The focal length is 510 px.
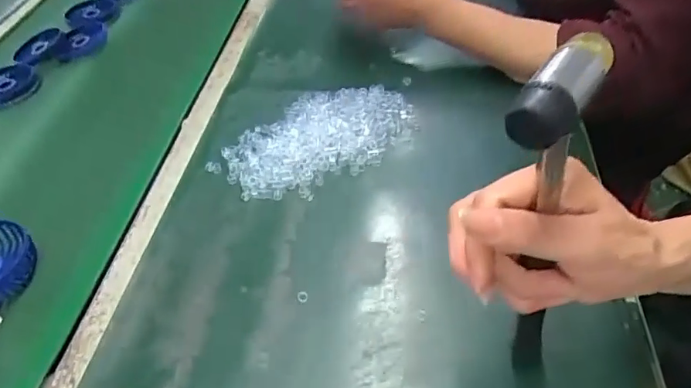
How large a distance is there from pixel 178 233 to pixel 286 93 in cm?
23.4

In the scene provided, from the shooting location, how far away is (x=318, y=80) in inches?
24.13

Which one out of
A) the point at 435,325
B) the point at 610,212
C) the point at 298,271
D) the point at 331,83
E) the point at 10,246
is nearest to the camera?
the point at 610,212

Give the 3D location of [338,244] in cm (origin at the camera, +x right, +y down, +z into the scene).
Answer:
(-0.8, 4.5, 45.2)

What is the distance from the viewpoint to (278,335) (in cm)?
39.4

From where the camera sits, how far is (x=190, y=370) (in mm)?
377

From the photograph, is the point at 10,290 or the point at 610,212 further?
the point at 10,290

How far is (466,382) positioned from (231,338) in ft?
0.582

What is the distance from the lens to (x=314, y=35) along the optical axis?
2.844ft

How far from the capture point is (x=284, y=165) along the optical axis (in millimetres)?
510

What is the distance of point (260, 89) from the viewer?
0.618m

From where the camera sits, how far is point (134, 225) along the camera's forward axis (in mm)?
487

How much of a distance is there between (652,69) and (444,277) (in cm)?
33.7

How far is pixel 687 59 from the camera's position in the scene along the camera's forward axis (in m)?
0.552

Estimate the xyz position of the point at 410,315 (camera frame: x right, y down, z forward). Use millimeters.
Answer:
(50, 95, 400)

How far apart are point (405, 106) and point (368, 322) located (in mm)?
264

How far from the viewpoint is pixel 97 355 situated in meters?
0.391

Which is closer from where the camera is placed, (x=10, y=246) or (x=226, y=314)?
(x=226, y=314)

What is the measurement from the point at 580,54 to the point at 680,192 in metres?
1.295

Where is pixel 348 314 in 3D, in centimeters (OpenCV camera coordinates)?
(0.2, 9.5, 40.4)

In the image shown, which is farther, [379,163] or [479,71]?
[479,71]

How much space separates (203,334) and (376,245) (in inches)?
6.42

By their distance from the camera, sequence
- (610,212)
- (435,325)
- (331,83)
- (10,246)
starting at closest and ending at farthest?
1. (610,212)
2. (435,325)
3. (10,246)
4. (331,83)
